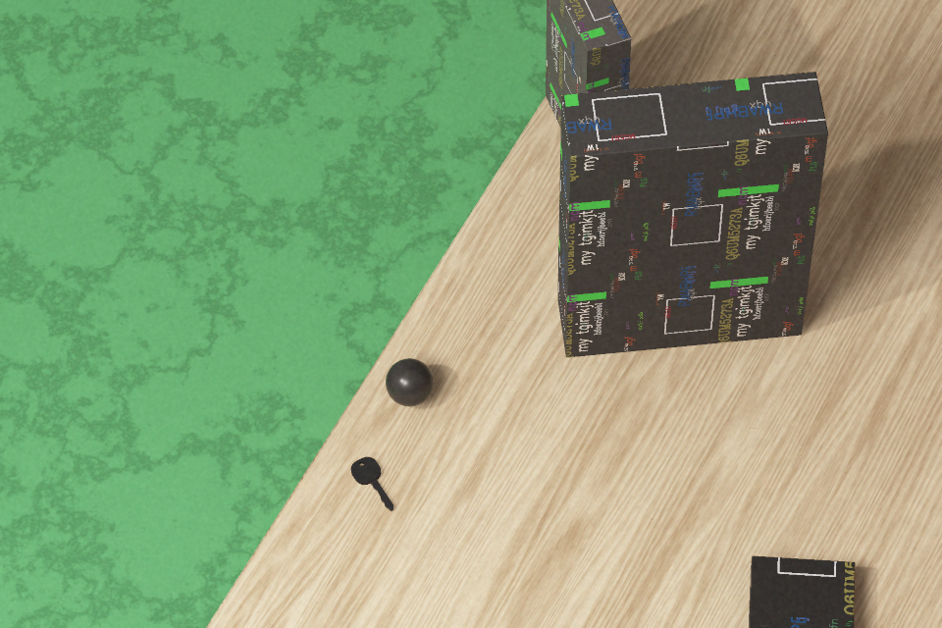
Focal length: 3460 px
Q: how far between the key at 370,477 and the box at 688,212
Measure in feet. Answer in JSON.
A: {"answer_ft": 1.1}
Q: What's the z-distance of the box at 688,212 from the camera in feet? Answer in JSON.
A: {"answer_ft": 8.9}
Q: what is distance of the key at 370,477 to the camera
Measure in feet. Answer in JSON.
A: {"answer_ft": 9.2}
